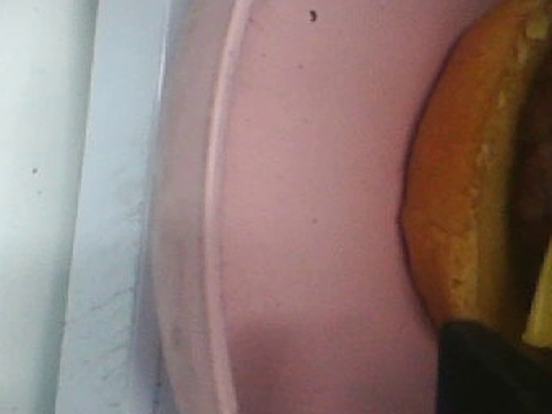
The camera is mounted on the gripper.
Measured from the camera, pixel column 132, row 78 is 168mm away.
Pixel column 64, row 177 and the round pink plate at column 314, row 142 are 63mm apart.
Between the round pink plate at column 314, row 142 and pixel column 491, row 372, the greater distance from the camera belongs to the round pink plate at column 314, row 142.
